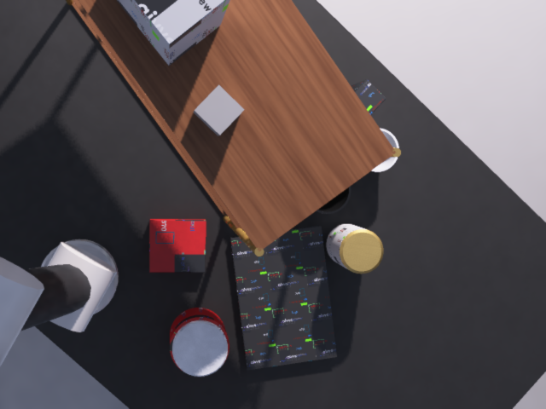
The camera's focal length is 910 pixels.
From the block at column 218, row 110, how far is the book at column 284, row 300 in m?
0.62 m
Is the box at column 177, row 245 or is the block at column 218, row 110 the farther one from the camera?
the box
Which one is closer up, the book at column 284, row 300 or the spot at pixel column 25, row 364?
the book at column 284, row 300
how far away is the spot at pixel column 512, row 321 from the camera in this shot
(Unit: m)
1.50 m
